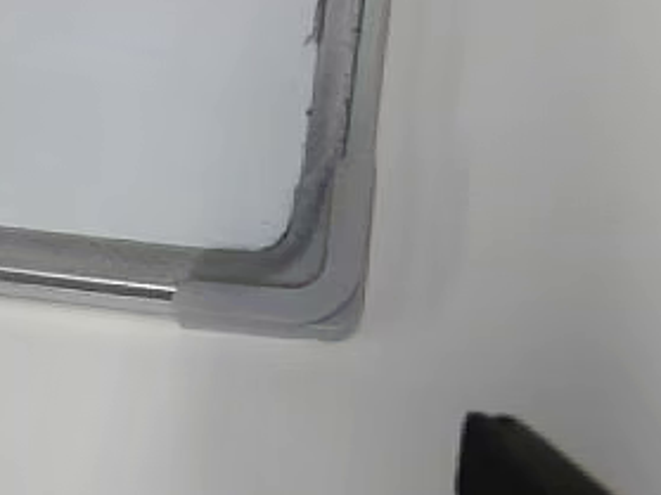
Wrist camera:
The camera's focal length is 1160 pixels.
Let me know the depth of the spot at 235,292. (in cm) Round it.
31 cm.
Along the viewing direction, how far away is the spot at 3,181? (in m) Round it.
0.33 m.
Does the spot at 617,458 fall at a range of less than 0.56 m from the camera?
Yep.
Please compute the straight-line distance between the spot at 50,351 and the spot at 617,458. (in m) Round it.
0.16 m.
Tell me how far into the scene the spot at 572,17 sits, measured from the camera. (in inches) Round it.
14 in.
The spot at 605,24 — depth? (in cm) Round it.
35 cm.
